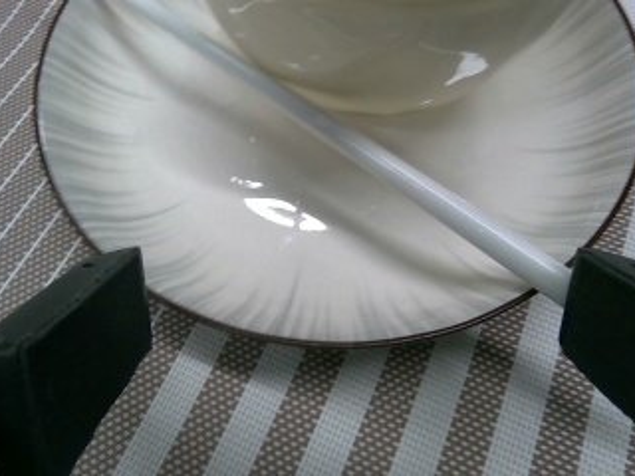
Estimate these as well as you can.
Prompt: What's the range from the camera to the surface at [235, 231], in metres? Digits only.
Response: 0.134

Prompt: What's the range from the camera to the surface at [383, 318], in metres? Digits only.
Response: 0.109

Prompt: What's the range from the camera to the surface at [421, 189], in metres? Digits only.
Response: 0.114

